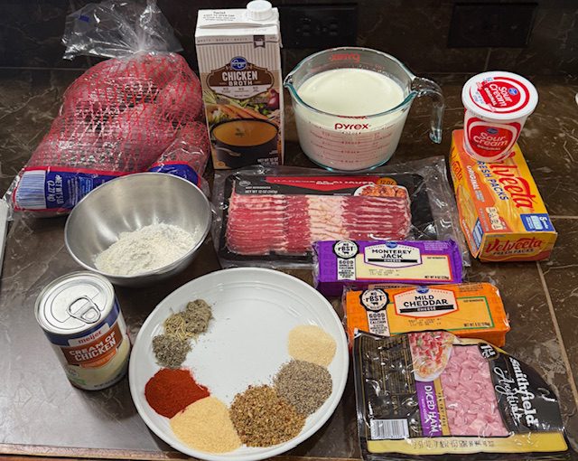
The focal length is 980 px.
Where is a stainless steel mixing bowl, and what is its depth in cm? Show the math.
Location: (133, 216)
Opposite edges: (64, 236), (207, 203)
Size in the image = √((207 − 64)² + (236 − 203)²) = 147 px
Real size ≈ 15.2 cm
Distance from the camera = focal length × real size / size in the image = 980 × 15.2 / 147 = 101.3 cm
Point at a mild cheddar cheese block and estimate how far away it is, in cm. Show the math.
Location: (428, 310)
Opposite edges: (345, 308), (504, 312)
Size in the image = √((504 − 345)² + (312 − 308)²) = 159 px
Real size ≈ 15.0 cm
Distance from the camera = focal length × real size / size in the image = 980 × 15.0 / 159 = 92.5 cm
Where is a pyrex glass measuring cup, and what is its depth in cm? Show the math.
Location: (358, 128)
Opposite edges: (296, 119), (442, 99)
Size in the image = √((442 − 296)² + (119 − 99)²) = 147 px
Real size ≈ 16.0 cm
Distance from the camera = focal length × real size / size in the image = 980 × 16.0 / 147 = 106.7 cm
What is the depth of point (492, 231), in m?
0.961
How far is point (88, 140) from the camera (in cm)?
105.4
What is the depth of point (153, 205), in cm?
103.3
